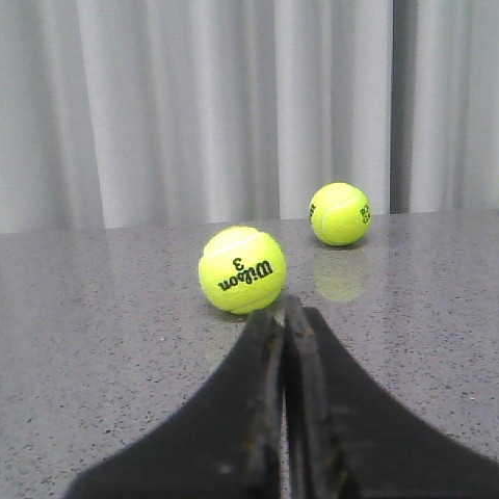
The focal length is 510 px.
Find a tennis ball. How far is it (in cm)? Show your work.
Position in the image: (242, 262)
Edges: (199, 269), (285, 269)
Size in pixels = 285 − 199 = 86 px
True size ≈ 6.6 cm
Distance from the camera = focal length × true size ÷ size in pixels = 510 × 6.6 ÷ 86 = 39.1 cm
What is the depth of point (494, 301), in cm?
40.6
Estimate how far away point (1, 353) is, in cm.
36.1
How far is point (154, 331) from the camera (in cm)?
38.3
